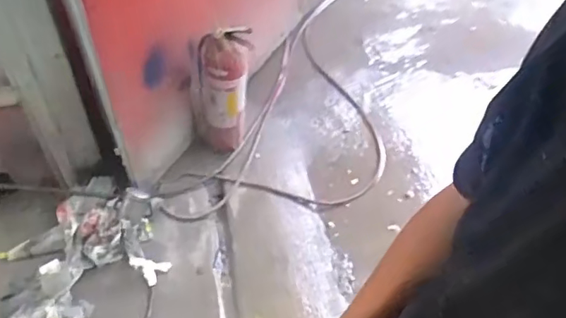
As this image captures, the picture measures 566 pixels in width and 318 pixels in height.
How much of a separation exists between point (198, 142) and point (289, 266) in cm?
47.7

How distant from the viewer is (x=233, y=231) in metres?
1.572

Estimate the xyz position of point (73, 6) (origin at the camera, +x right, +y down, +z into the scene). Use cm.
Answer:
(-46.6, -33.9, 111.1)

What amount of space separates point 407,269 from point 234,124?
1.239 m

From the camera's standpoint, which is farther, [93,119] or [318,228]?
[318,228]

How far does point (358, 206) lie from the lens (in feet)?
5.507

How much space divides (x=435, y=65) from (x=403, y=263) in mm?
1657

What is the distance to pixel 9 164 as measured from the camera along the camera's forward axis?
4.721ft

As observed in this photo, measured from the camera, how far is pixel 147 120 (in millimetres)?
1474

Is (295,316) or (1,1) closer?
(1,1)

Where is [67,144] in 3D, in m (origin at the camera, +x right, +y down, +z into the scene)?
(-0.598, -0.039, 1.393)

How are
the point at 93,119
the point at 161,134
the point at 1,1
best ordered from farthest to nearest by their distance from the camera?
the point at 161,134
the point at 93,119
the point at 1,1

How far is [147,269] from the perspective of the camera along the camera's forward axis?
146.5cm

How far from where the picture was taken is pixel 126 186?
61.87 inches

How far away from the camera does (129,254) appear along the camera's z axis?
4.758 feet

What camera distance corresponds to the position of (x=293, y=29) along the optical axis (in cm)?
195.3

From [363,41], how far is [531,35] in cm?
65.8

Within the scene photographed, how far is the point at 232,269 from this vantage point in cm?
150.7

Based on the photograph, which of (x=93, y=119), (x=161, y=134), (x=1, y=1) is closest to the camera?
(x=1, y=1)

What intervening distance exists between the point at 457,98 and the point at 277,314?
1062mm

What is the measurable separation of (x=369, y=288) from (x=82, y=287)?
1.169m

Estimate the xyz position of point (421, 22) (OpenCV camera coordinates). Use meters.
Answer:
(0.526, -0.521, 2.042)
